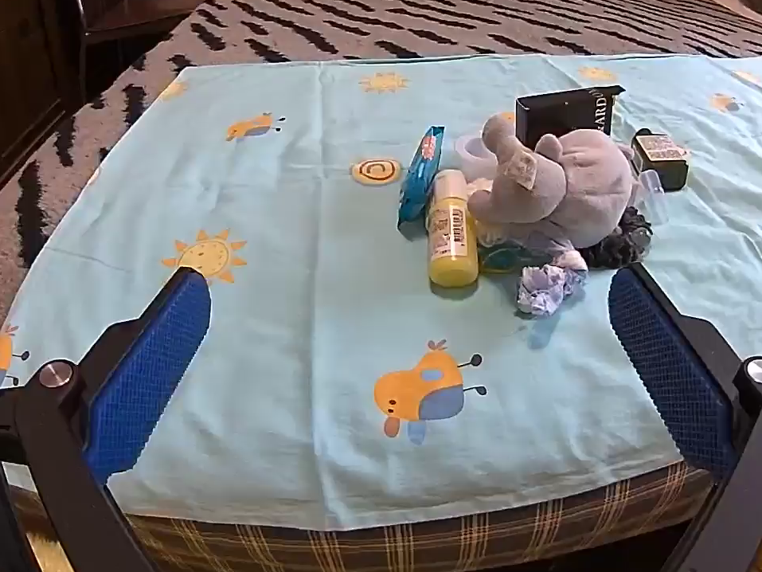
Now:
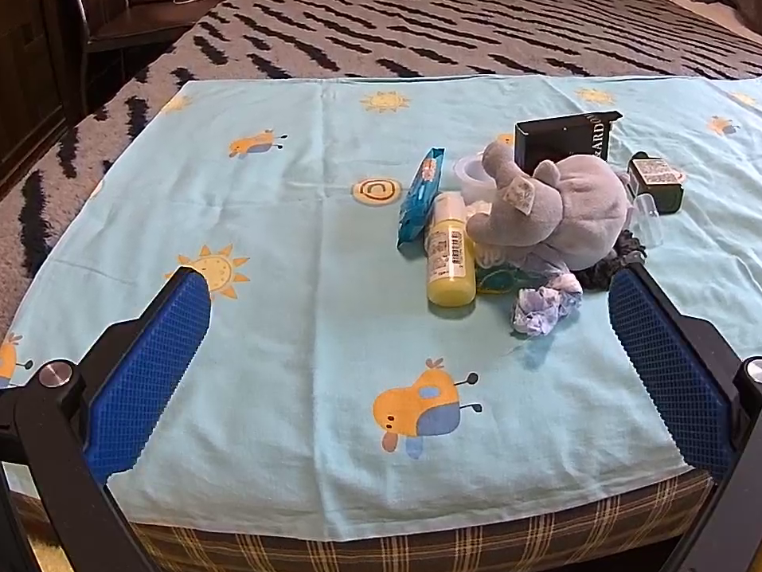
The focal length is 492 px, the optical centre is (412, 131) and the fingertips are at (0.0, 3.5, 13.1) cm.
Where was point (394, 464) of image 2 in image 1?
[396, 450]
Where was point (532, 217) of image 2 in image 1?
[534, 193]
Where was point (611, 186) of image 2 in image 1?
[615, 160]
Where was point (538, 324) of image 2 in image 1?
[542, 302]
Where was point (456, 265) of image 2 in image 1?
[458, 244]
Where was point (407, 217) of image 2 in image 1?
[407, 196]
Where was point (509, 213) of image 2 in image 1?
[511, 188]
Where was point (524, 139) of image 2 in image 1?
[525, 115]
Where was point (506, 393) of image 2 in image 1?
[511, 375]
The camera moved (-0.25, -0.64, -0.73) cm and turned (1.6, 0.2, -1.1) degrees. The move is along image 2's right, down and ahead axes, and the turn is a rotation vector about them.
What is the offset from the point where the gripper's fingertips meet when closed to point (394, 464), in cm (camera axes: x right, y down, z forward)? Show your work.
Same point in image 1: (396, 450)
Lens distortion: too large to triangulate
Estimated depth ≈ 20.5 cm
Right of the camera ≈ -0.9 cm
Down from the camera ≈ 16.7 cm
From the fingertips = (right, down, depth) - fingertips = (-0.9, 16.7, 20.5) - (0.0, 3.5, 13.1) = (-0.9, 13.2, 7.4) cm
Between the fingers? no
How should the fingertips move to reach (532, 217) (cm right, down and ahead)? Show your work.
Same point in image 1: (534, 193)
Lens distortion: small
Corrected for the turn = (534, 193) rotated by (-1.6, -0.2, 1.1) degrees = (531, 209)
Parallax in y = 209 - 217 = -8 px, too small to triangulate
Estimated depth ≈ 27.8 cm
Right of the camera ≈ 7.0 cm
Down from the camera ≈ 5.0 cm
From the fingertips = (right, down, depth) - fingertips = (7.0, 5.0, 27.8) - (0.0, 3.5, 13.1) = (7.0, 1.5, 14.7) cm
Between the fingers? no
